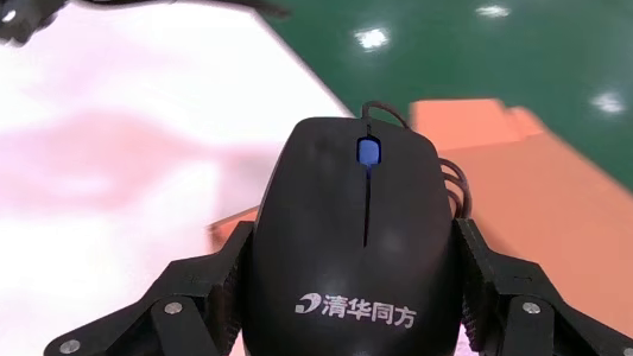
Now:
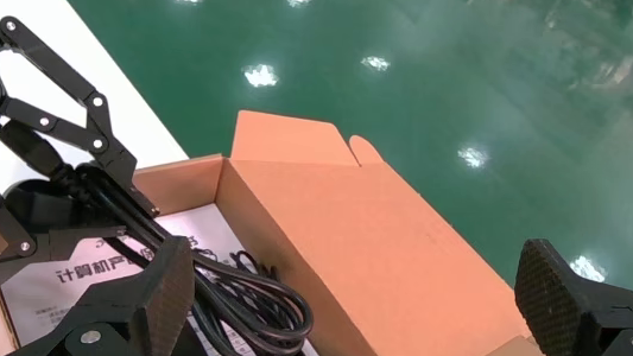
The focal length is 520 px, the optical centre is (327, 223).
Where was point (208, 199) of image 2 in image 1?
hidden
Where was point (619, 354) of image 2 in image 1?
on the gripper
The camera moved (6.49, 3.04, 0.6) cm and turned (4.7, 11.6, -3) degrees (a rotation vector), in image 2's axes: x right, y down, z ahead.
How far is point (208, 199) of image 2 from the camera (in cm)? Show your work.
Match in image 1: hidden, so can't triangulate
Estimated depth: about 41.9 cm
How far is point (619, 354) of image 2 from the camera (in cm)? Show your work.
Match in image 1: it moves with the camera, so can't triangulate
Estimated depth: about 9.5 cm
